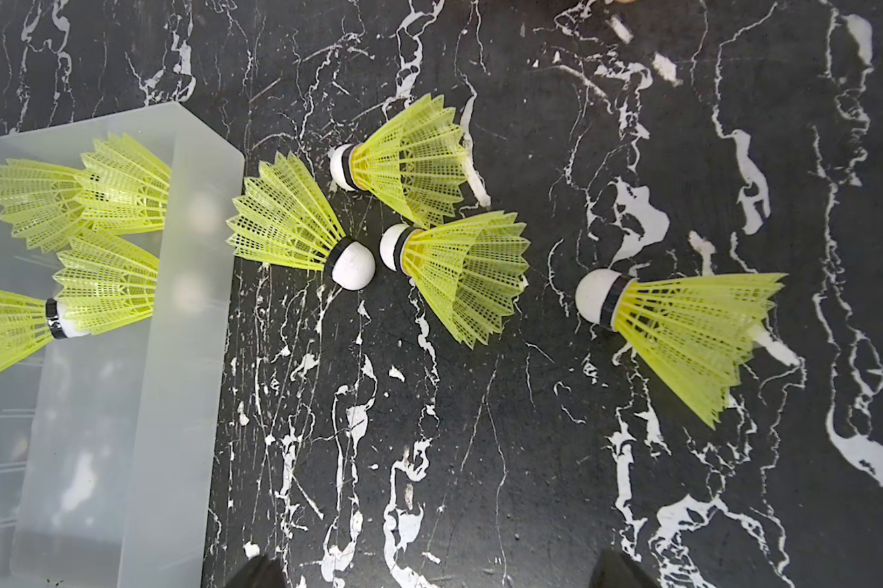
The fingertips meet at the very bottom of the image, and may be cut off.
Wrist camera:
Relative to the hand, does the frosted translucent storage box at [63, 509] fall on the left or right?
Left.
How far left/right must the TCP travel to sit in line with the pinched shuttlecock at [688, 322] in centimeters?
10.1 centimetres to the right.
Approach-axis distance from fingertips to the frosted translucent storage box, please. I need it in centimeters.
Around 16.8 centimetres.
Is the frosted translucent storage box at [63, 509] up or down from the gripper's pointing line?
Down.
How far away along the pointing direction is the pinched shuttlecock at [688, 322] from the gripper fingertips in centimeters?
Around 10.3 centimetres.
